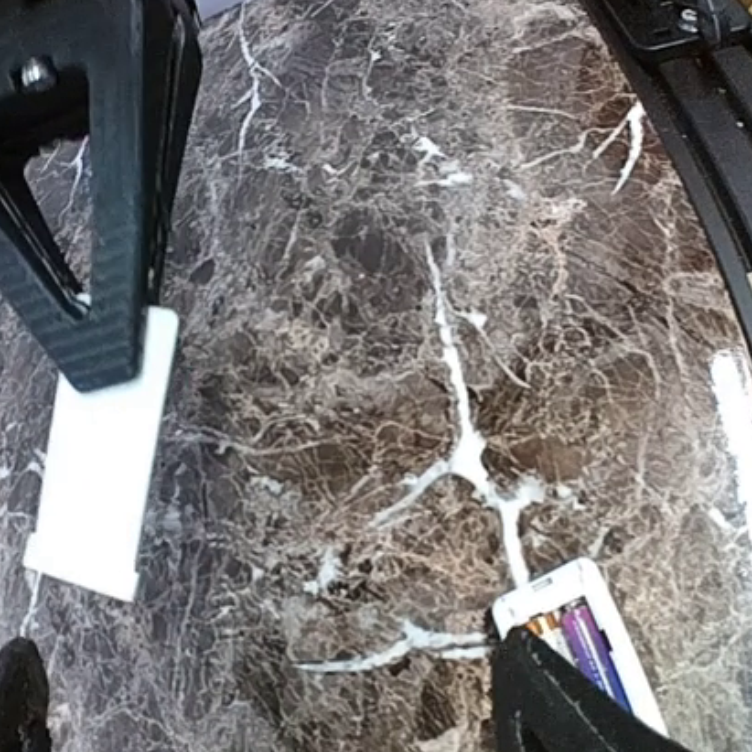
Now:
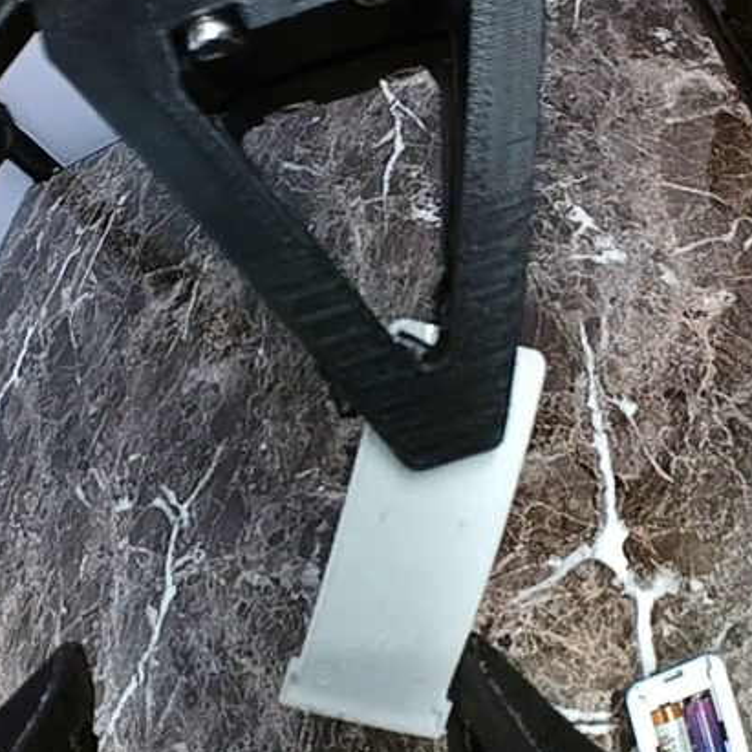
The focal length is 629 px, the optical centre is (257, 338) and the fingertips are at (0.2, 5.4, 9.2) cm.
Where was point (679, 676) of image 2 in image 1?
[549, 583]
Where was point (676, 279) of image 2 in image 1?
[522, 192]
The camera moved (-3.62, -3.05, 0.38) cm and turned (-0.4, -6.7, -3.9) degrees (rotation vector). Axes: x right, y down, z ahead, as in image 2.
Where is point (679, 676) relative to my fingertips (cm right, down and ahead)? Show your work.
Same point in image 1: (549, 583)
Lens distortion: too large to triangulate
Depth by eye ~ 15.3 cm
Right of the camera ~ 13.9 cm
Down from the camera ~ 11.1 cm
Offset = (right, down, depth) - fingertips = (13.9, 11.1, 15.3) - (0.2, 5.4, 9.2) = (13.7, 5.7, 6.1) cm
Is that point where the fingertips would close? no
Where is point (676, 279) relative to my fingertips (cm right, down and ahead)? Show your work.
Same point in image 1: (522, 192)
Lens distortion: large, but it mostly cancels out here
With the camera's turn undone = (522, 192) rotated by (0.4, 6.7, 3.9) degrees = (624, 201)
Parallax in y = 201 - 279 = -78 px
Pixels from centre = 201 - 338 = -137 px
Depth = (focal length * move down - pixels from centre * move ahead) / parallax = (629 * (-3.05) - (-137) * 0.38) / (-78) = (-1918.45 - (-52.06)) / (-78) = -1866.39 / (-78) = 23.9 cm
Right of the camera ~ 18.9 cm
Down from the camera ~ -2.7 cm
Offset = (right, down, depth) - fingertips = (18.9, -2.7, 23.9) - (0.2, 5.4, 9.2) = (18.7, -8.1, 14.7) cm
Is that point where the fingertips would close? no
